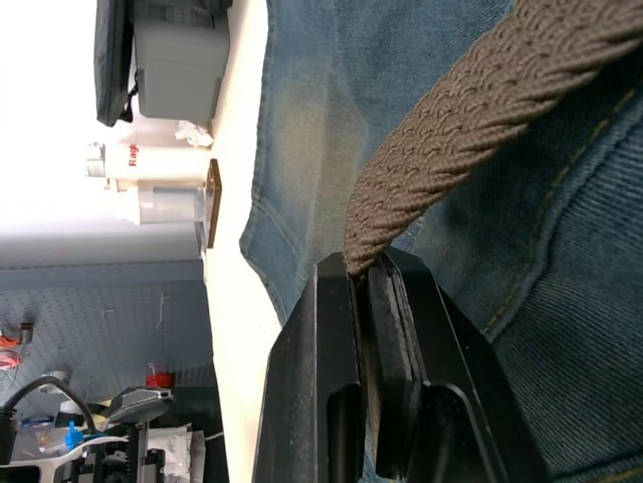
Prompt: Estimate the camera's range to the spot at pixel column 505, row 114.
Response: 61 millimeters

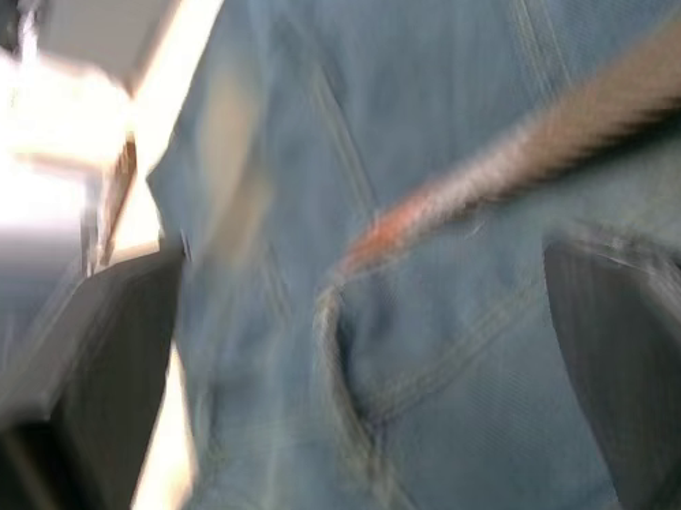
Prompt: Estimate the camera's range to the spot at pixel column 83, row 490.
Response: 65 millimeters

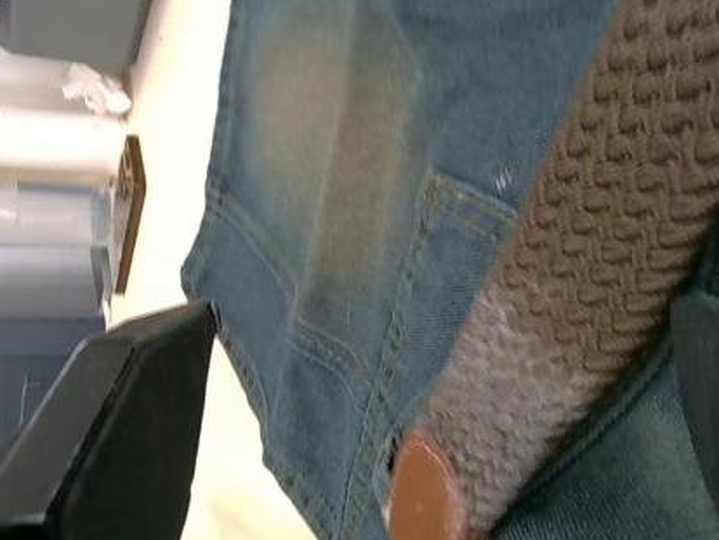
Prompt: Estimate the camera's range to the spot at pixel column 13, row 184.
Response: 736 millimeters

